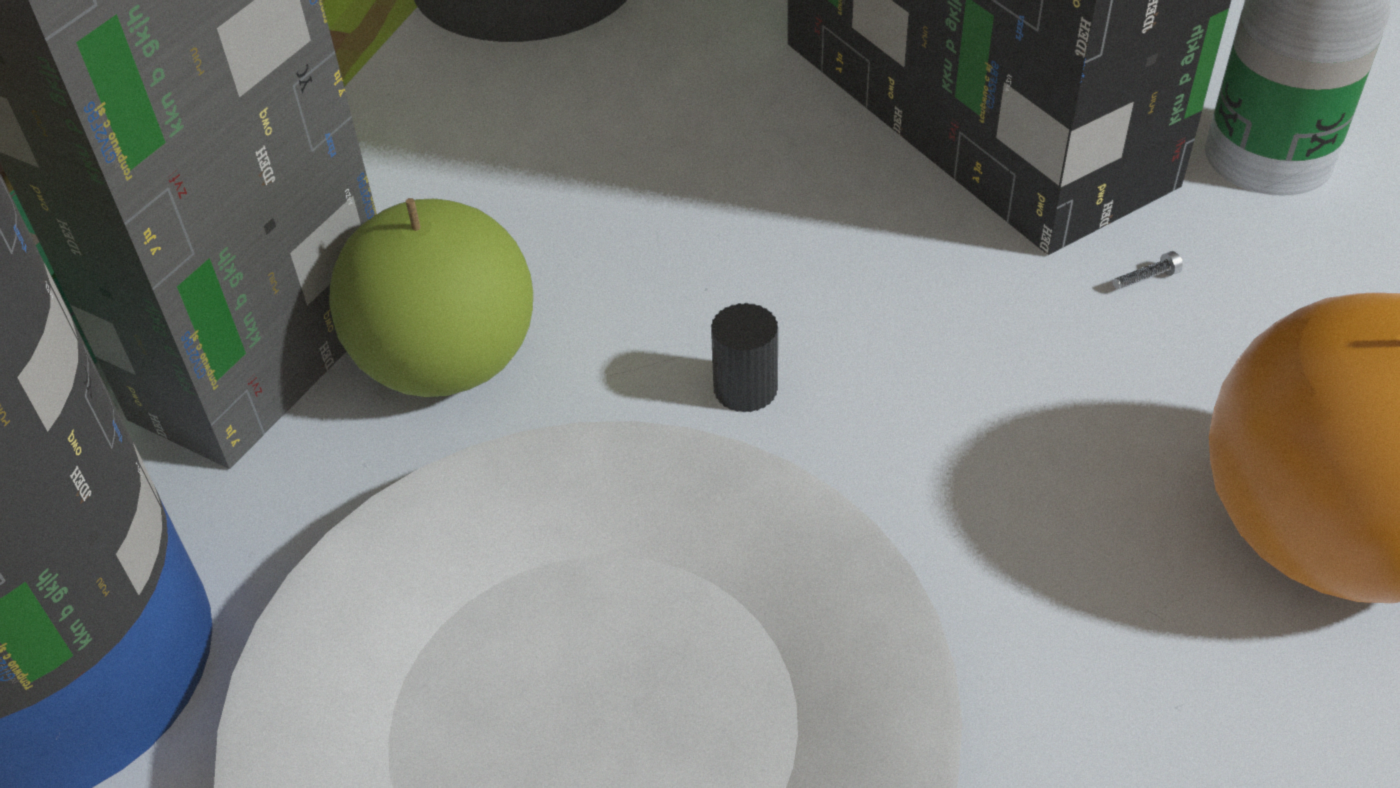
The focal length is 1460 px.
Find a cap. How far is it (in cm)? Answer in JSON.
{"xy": [745, 357], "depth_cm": 42.4}
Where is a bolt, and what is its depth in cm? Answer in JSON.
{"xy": [1165, 266], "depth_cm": 47.1}
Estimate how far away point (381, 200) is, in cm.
51.5
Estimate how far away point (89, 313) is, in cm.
40.9
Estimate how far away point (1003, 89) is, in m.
0.465
